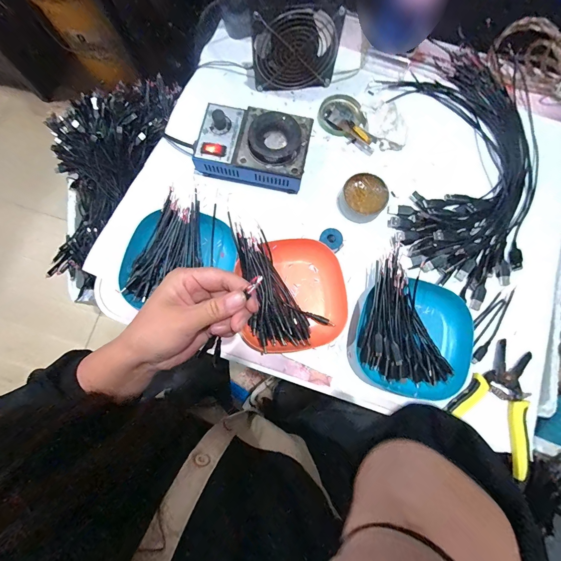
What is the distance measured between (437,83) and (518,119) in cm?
13.3

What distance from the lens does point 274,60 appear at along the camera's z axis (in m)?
0.43

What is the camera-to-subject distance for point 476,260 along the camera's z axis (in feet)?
1.36

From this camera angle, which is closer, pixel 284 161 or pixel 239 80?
pixel 284 161

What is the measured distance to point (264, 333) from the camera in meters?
0.37

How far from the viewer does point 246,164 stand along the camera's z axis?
405mm

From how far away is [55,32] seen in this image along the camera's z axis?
2.899 feet

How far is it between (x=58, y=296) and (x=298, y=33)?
707 mm

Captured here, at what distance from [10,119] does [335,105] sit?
1.13 m

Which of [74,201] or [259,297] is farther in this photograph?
[74,201]

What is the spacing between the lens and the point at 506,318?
0.41m

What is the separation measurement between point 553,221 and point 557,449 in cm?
45.7

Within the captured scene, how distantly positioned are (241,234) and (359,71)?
34.6 cm

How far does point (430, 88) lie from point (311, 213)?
28.5 centimetres

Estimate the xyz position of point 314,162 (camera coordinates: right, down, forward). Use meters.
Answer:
(0.051, -0.174, 0.452)

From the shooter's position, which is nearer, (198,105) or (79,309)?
(198,105)

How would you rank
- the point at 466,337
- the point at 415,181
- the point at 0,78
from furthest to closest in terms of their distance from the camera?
the point at 0,78
the point at 415,181
the point at 466,337

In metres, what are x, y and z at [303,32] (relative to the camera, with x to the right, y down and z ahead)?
(0.031, -0.327, 0.402)

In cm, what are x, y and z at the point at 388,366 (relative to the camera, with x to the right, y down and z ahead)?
(13.2, 10.5, 37.3)

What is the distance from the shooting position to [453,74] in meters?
0.48

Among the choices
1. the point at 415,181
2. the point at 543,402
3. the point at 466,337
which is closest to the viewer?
the point at 466,337

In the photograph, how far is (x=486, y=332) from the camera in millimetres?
405

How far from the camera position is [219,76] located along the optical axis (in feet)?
1.56
